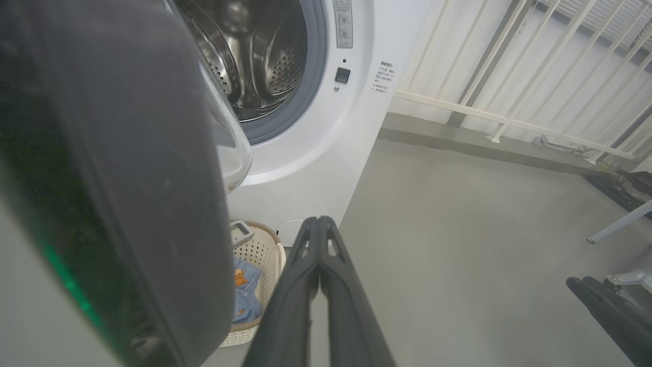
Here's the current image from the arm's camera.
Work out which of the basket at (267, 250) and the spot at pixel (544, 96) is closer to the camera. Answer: the basket at (267, 250)
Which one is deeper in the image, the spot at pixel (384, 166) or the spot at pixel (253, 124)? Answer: the spot at pixel (384, 166)
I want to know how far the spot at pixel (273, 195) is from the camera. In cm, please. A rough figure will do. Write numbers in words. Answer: fifty-three centimetres
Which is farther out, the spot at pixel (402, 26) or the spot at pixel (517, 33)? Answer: the spot at pixel (517, 33)
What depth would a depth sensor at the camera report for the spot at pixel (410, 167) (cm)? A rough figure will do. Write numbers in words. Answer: one hundred nineteen centimetres
